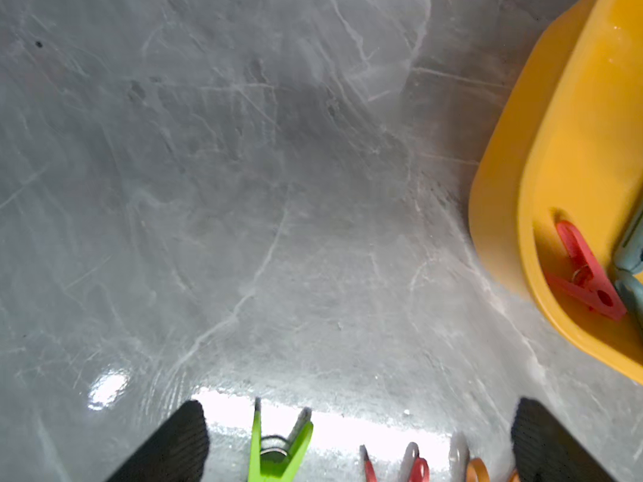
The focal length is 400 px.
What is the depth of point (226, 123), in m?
0.18
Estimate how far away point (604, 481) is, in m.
0.07
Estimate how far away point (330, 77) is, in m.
0.19
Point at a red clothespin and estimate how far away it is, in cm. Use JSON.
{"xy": [591, 287], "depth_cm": 20.0}
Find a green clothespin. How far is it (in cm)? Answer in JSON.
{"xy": [274, 463], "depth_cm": 18.0}
